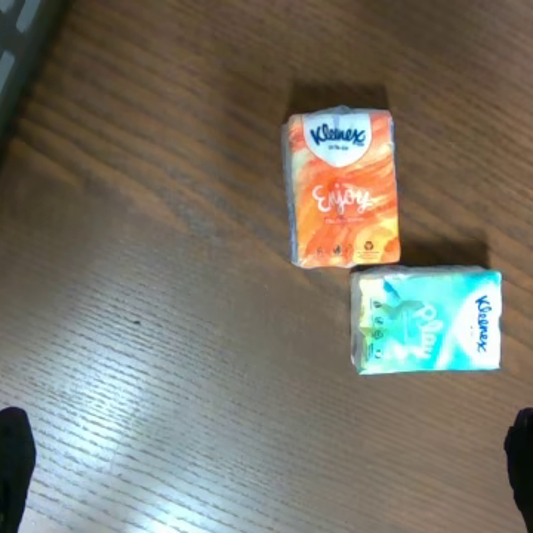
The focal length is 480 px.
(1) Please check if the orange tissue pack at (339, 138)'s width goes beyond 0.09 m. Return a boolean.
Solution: False
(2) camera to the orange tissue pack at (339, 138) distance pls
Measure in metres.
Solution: 0.230 m
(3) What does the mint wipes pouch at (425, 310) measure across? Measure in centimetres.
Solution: 5.1 cm
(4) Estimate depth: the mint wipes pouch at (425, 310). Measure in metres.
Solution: 0.238 m
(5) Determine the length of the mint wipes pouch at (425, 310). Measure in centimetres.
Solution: 7.3 cm
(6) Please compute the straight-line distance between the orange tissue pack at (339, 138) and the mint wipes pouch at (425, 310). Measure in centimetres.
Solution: 9.4 cm
